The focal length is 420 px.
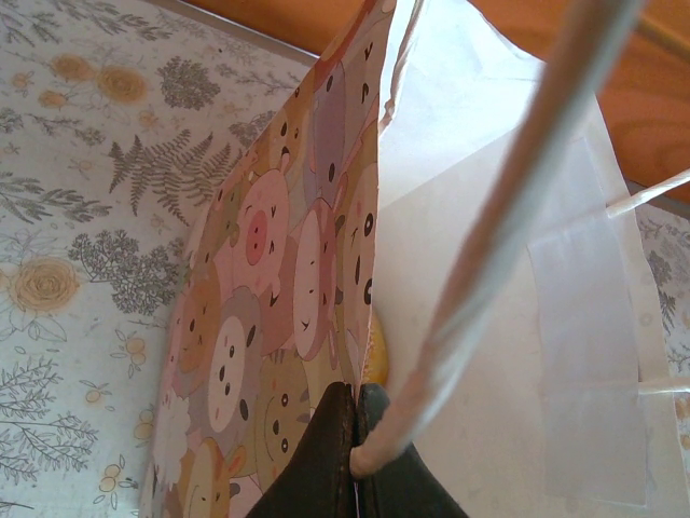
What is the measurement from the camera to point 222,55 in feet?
1.441

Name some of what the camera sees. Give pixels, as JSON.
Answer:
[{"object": "cord handle", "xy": [508, 217]}, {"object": "bag", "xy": [270, 325]}]

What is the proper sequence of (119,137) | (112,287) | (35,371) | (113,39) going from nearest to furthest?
1. (35,371)
2. (112,287)
3. (119,137)
4. (113,39)

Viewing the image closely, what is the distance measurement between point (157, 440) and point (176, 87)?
1.034ft

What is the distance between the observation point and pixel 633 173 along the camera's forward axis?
70.5 centimetres

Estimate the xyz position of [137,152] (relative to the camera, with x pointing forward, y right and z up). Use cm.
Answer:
(36.5, -18.2, 9.2)

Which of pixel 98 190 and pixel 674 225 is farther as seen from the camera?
pixel 674 225

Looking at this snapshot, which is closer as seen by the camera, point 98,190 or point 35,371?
point 35,371

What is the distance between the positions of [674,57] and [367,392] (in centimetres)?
63.6

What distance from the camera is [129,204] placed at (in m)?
0.348

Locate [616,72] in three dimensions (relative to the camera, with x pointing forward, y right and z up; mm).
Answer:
(527, 343, 235)

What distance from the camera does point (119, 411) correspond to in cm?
29.5

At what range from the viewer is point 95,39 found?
385mm

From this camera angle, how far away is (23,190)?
31.8cm

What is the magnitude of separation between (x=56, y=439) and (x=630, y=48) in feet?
2.243

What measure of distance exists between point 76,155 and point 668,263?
796mm

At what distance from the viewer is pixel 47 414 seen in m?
0.278

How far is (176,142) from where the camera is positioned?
38.3cm
